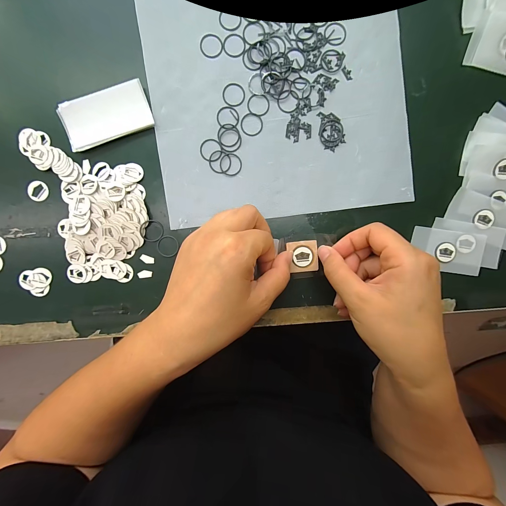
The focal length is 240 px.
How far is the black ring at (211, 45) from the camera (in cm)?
21.6
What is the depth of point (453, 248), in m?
0.231
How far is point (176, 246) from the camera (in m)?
0.225
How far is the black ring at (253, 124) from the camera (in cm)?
22.3
